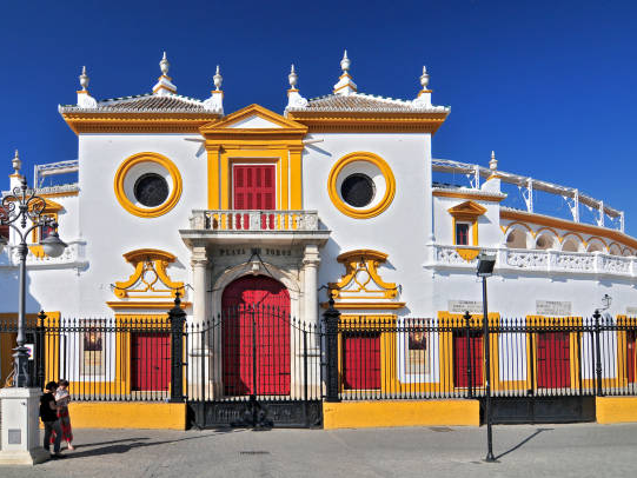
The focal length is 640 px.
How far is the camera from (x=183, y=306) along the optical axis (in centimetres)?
2011

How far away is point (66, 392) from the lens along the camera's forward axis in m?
11.9

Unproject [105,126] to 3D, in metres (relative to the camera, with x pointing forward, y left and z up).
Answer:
(20.90, 6.94, 3.66)

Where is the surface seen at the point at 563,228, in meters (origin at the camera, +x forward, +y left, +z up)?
(30.42, -11.52, 0.47)

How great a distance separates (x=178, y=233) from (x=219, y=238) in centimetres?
201

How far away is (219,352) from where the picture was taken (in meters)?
19.8

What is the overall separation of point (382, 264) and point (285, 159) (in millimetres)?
4656

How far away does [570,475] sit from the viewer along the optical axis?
32.5ft

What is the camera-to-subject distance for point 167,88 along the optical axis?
24.8 m

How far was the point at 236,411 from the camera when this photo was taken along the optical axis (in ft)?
46.7

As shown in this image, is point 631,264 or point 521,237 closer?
point 631,264

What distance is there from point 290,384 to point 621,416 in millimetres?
9059

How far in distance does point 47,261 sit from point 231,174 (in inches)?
257

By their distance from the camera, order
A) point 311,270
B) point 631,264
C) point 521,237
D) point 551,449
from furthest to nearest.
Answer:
point 521,237
point 631,264
point 311,270
point 551,449

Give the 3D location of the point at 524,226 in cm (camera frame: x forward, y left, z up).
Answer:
(2847, -908, 55)

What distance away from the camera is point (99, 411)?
13.9 meters

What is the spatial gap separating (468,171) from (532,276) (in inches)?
370

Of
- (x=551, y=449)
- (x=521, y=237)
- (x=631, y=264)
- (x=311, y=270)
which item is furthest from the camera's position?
(x=521, y=237)

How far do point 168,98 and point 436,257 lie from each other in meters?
10.8

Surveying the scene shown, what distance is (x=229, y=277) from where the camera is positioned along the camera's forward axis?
799 inches

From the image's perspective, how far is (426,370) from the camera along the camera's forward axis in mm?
20176

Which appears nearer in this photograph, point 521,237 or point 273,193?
point 273,193

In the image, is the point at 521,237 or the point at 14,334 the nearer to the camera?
the point at 14,334
